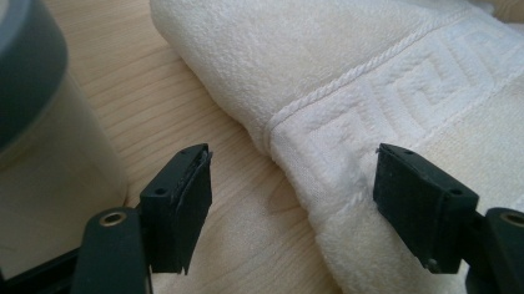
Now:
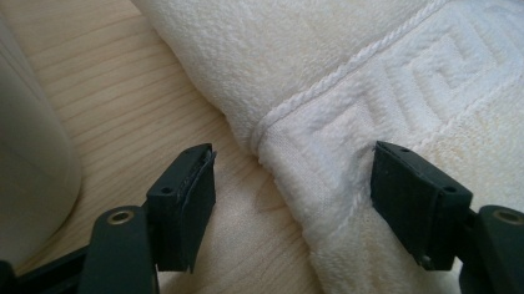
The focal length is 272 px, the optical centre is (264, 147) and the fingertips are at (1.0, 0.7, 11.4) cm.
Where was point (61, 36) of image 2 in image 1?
[105, 69]
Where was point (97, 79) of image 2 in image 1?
[135, 103]
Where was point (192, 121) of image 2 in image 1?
[215, 137]
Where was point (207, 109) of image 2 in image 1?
[228, 126]
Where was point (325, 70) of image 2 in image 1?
[319, 82]
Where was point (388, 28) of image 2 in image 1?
[372, 54]
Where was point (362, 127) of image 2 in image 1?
[357, 131]
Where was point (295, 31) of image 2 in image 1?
[293, 52]
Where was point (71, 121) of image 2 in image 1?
[116, 139]
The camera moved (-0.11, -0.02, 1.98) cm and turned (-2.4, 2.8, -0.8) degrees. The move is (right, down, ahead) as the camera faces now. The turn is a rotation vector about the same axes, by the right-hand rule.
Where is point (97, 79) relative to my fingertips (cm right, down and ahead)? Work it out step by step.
In image 1: (135, 103)
Lens distortion: small
Corrected for the turn = (135, 103) rotated by (2.4, -2.8, 0.8) degrees = (118, 88)
Parallax in x = 118 - 97 = 21 px
Pixels from centre = 118 - 264 = -146 px
Depth = (focal length × move right - pixels from centre × move ahead) / parallax = (272 × (-0.11) - (-146) × 1.98) / 21 = (-29.92 - (-289.08)) / 21 = 259.16 / 21 = 12.3 cm
Right of the camera = (x - centre x) × depth / focal length = (97 - 264) × 12.3 / 272 = -7.6 cm
Down from the camera = (y - centre y) × depth / focal length = (79 - 147) × 12.3 / 272 = -3.1 cm
From the fingertips = (right, down, depth) - fingertips = (-7.6, -3.1, 12.3) - (1.0, 0.7, 11.4) = (-8.6, -3.8, 0.9) cm
Between the fingers? no
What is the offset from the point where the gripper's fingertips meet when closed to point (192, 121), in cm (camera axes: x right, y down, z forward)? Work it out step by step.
In image 1: (215, 137)
Lens distortion: small
Corrected for the turn = (215, 137) rotated by (2.4, -2.8, 0.8) degrees = (201, 125)
Parallax in x = 201 - 192 = 9 px, too small to triangulate
Estimated depth ≈ 12.7 cm
Right of the camera = (x - centre x) × depth / focal length = (192 - 264) × 12.7 / 272 = -3.4 cm
Down from the camera = (y - centre y) × depth / focal length = (121 - 147) × 12.7 / 272 = -1.2 cm
From the fingertips = (right, down, depth) - fingertips = (-3.4, -1.2, 12.7) - (1.0, 0.7, 11.4) = (-4.4, -1.9, 1.3) cm
Between the fingers? no
